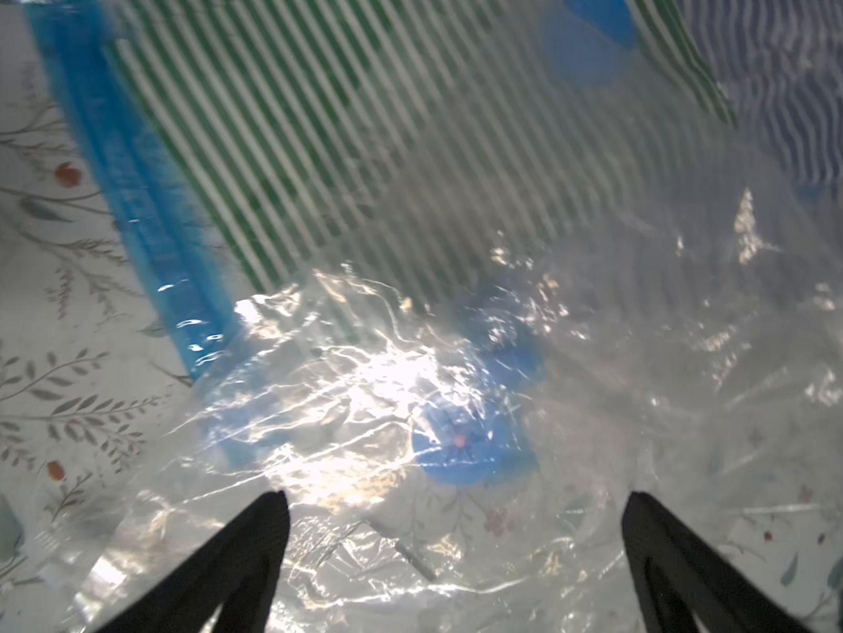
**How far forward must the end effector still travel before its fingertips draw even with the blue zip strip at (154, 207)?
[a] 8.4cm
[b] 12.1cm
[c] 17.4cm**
[b] 12.1cm

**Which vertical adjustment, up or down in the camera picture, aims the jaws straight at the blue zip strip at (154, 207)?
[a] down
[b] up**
[b] up

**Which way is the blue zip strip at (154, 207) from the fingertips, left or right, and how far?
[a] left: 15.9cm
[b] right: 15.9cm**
[a] left: 15.9cm

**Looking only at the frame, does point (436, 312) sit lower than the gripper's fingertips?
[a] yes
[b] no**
[b] no

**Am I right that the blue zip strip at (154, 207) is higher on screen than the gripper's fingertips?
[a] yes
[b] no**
[a] yes

